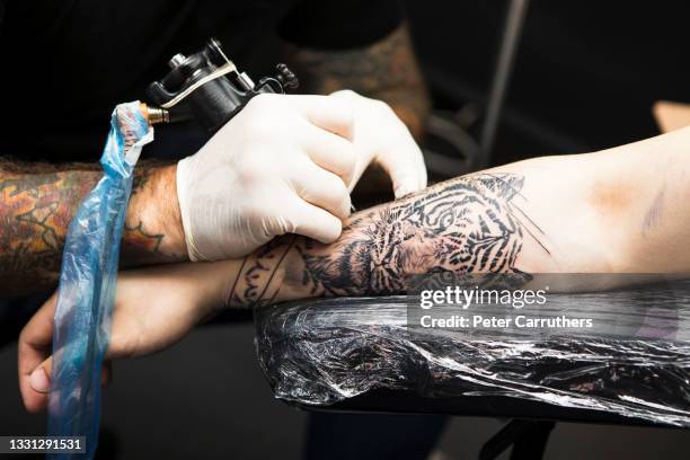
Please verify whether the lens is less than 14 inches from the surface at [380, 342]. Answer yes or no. no
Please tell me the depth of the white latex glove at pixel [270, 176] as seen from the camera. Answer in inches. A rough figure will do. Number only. 29
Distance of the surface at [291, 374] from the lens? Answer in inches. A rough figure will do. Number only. 28
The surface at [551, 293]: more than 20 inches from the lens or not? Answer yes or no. yes
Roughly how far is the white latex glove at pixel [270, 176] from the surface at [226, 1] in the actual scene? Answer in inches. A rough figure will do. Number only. 12
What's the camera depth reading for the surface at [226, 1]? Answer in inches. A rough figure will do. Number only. 39
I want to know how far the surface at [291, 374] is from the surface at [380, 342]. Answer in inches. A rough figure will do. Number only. 2
